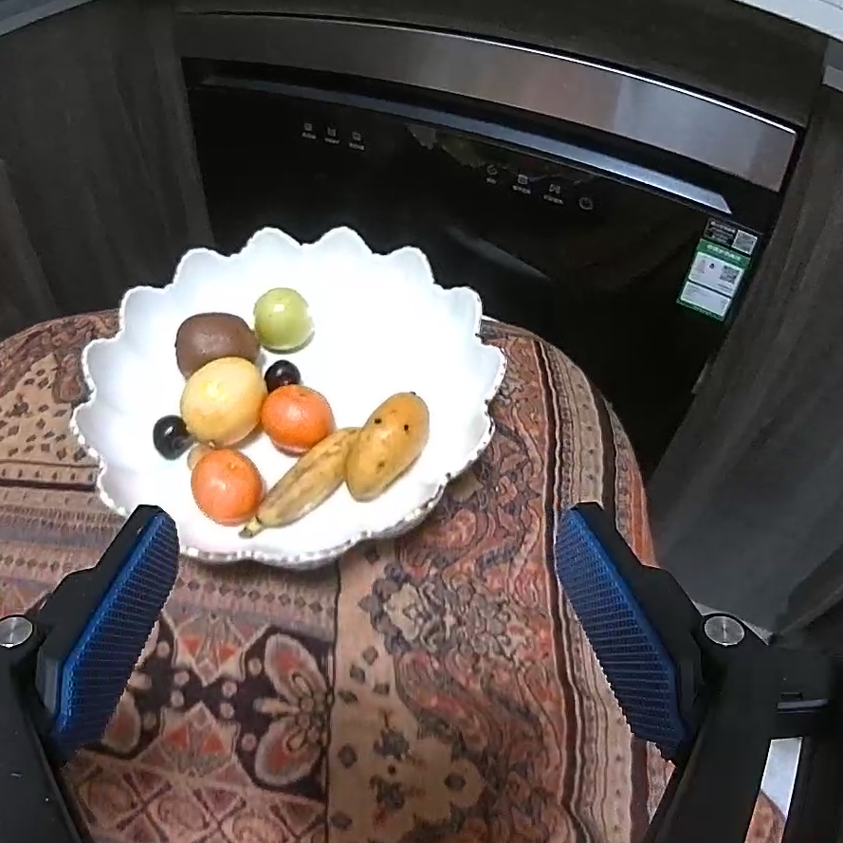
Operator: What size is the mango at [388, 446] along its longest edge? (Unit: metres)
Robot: 0.073 m.
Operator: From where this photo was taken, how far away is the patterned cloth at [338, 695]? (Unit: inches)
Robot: 11.1 in.
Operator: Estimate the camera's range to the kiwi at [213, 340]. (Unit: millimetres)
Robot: 411 mm.
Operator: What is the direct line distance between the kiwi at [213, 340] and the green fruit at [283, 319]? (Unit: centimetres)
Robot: 5.9 cm.
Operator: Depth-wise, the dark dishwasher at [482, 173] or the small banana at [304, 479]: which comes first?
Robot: The small banana.
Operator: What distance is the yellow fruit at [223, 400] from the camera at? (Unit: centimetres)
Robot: 37.1 cm.
